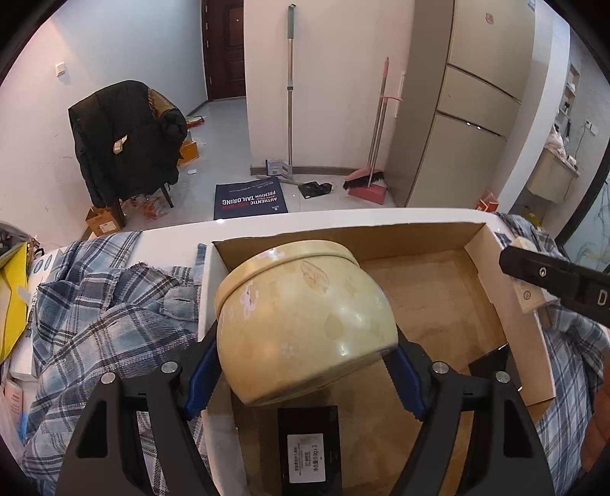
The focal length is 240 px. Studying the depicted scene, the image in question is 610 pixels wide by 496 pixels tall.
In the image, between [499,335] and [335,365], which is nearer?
[335,365]

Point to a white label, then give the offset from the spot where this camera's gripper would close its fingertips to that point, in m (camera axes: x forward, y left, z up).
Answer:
(308, 450), offset (-0.038, -0.002, -0.067)

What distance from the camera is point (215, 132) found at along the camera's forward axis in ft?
7.001

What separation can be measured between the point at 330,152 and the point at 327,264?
1.528 m

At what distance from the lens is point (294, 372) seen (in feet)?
0.206

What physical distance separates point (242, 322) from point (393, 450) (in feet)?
0.426

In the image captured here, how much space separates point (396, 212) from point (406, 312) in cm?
12.9

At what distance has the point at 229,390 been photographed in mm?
120

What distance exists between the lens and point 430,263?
19.0 centimetres

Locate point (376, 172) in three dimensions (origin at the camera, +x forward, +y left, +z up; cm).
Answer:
(147.6, -48.7, 58.0)

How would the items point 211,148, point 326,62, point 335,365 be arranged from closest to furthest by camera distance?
point 335,365, point 326,62, point 211,148

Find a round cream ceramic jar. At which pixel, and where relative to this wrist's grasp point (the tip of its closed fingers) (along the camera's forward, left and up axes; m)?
[305,321], offset (-0.063, 0.000, 0.016)

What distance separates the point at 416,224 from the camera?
0.534ft

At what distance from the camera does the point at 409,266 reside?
18.6cm

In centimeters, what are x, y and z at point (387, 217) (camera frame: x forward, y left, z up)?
(24.1, -8.9, 4.3)

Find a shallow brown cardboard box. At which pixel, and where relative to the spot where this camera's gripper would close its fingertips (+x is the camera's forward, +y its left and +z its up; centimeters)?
(427, 275), offset (5.2, -10.6, 2.0)

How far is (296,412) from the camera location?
0.106 meters

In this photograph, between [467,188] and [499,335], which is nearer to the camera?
[499,335]

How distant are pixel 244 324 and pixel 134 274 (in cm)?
15.8

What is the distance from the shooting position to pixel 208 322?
11.2 cm
